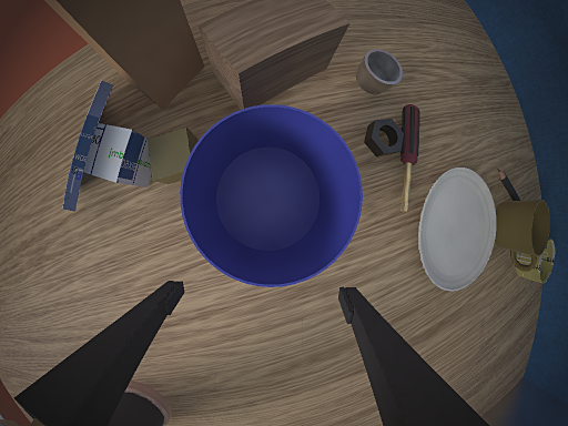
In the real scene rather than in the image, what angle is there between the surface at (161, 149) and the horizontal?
about 0 degrees
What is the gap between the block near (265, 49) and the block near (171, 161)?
about 56 mm
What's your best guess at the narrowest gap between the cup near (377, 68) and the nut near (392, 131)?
about 36 mm
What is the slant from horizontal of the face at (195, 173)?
about 88 degrees
